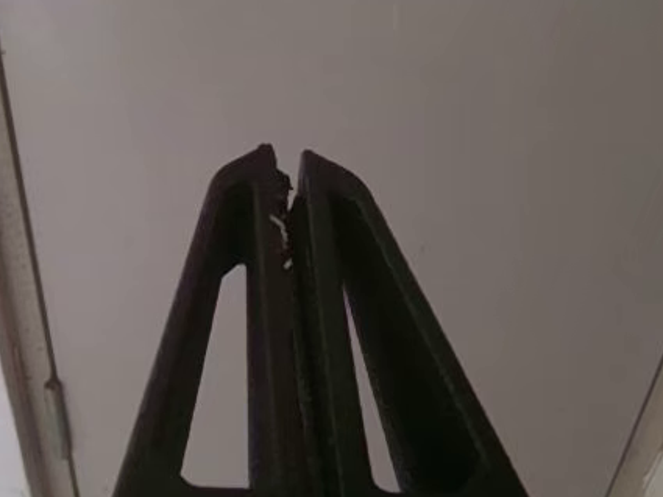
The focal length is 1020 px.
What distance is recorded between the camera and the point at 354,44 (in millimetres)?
670

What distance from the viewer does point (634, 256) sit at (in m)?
0.78

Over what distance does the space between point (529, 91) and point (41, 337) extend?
43.4cm

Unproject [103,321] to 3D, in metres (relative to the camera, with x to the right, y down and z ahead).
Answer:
(-0.188, 0.060, 0.818)

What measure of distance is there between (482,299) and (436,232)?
0.07 meters

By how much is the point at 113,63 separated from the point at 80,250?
167 mm

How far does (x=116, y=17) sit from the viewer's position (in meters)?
0.66

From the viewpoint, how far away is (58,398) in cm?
86.7

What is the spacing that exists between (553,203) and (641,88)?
10.2cm

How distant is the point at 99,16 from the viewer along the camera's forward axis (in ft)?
2.15

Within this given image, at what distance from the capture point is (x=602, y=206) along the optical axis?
753mm

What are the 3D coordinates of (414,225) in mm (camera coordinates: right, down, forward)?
(57, -17, 755)

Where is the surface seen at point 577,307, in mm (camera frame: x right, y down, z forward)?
(185, 45, 811)

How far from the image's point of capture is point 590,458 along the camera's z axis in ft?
3.03

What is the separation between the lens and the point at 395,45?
0.67 metres

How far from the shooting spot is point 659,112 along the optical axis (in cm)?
70.7
